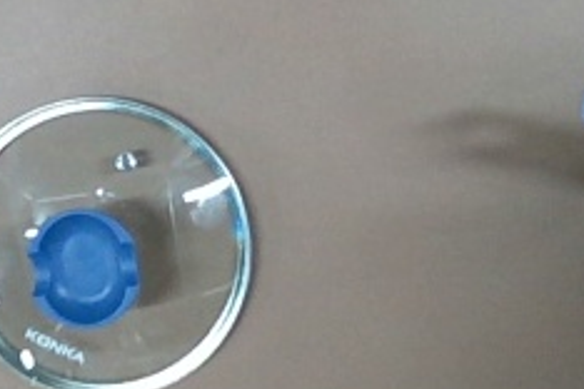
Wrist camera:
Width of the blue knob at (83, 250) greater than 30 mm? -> Yes.
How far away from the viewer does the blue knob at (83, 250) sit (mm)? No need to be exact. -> About 499 mm.
